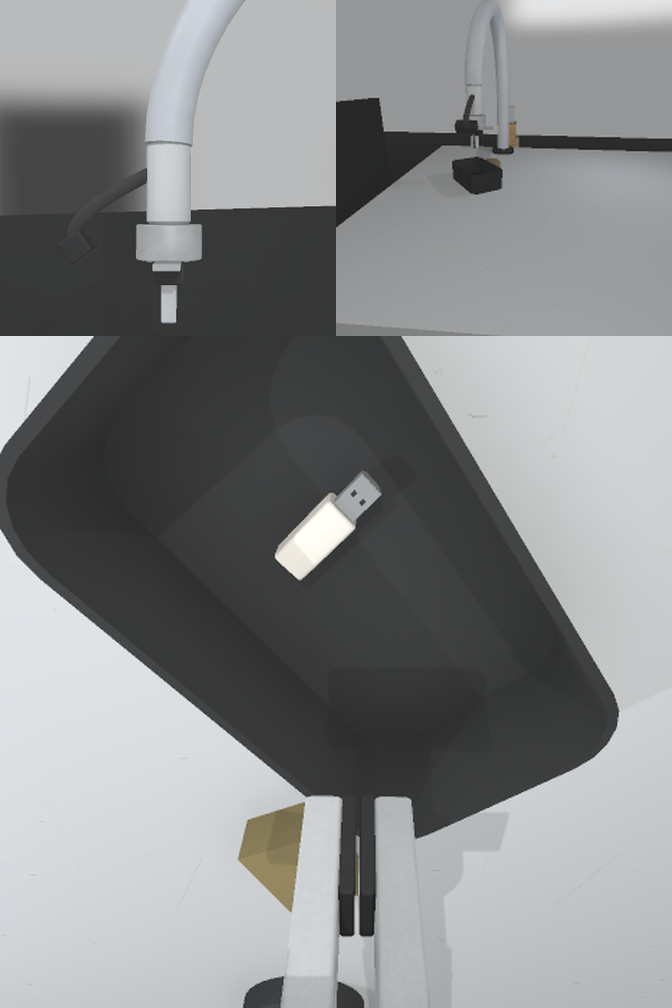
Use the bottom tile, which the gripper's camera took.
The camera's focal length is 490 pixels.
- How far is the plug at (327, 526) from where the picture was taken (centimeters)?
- About 14.9 centimeters
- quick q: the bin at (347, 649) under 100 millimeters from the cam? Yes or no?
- No
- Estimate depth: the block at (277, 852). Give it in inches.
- About 9.0 inches
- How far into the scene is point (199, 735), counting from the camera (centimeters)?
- About 22.1 centimeters
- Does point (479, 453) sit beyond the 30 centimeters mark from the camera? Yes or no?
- No
